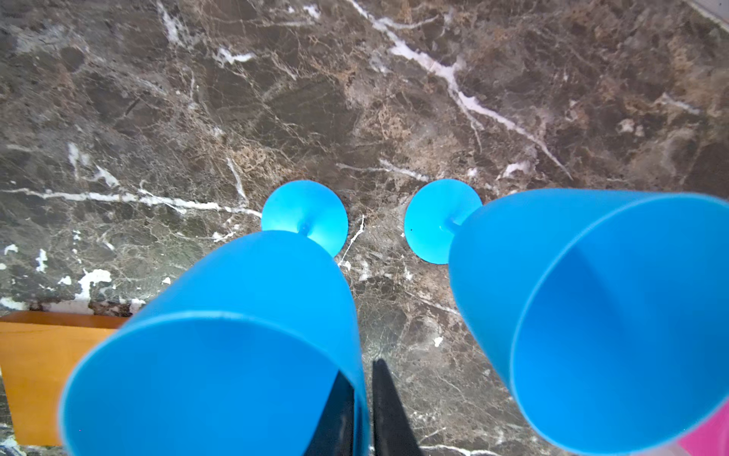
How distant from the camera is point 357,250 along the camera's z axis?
0.781 feet

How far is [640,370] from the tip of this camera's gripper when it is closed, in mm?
110

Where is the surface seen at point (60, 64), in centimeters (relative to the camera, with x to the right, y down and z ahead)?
(-23.0, -11.8, 19.4)

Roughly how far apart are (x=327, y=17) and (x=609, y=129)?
0.857 feet

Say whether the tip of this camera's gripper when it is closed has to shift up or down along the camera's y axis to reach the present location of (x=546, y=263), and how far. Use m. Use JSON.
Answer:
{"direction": "up", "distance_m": 0.041}

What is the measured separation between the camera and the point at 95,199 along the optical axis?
0.708ft

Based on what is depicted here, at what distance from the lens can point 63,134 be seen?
204mm

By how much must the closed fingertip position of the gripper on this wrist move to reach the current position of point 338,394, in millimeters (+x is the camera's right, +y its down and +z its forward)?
(-6, -6, -21)

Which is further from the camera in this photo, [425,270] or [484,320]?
[425,270]

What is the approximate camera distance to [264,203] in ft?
0.737

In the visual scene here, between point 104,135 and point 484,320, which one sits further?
point 104,135

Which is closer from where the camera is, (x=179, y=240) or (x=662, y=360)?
(x=662, y=360)

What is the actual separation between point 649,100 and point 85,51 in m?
0.466

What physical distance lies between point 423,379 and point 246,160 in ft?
0.877

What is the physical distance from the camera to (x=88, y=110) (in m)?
0.202

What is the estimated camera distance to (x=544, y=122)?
0.734 feet

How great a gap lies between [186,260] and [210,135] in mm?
106

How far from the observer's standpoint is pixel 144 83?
0.657 feet

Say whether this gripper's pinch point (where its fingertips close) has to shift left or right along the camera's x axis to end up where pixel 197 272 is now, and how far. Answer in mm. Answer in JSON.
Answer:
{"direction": "left", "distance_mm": 46}

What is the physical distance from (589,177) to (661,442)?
21.8 cm

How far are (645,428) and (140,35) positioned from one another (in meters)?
0.351

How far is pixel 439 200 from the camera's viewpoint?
0.756ft

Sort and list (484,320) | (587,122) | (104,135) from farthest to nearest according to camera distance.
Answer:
(587,122) > (104,135) > (484,320)

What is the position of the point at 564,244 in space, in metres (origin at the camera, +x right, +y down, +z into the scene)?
(0.056, 0.004, 0.070)

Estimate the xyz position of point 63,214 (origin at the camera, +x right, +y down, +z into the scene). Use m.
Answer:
(-0.255, -0.012, 0.217)

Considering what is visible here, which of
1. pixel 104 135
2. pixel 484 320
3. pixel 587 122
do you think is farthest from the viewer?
pixel 587 122

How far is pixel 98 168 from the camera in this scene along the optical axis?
0.692ft
